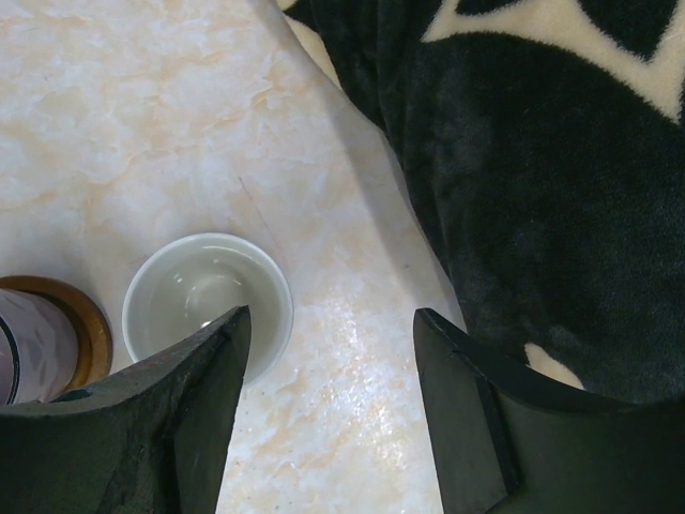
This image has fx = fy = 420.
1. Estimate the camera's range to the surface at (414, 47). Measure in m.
Around 0.237 m.
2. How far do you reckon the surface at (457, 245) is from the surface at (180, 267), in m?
Around 0.173 m.
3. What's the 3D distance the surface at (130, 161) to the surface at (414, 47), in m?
Around 0.219 m.
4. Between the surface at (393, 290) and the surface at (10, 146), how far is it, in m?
Around 0.303 m.
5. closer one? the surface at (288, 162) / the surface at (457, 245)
The surface at (457, 245).
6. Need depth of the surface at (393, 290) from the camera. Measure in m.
Around 0.348 m.
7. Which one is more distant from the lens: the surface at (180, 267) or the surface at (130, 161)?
The surface at (130, 161).
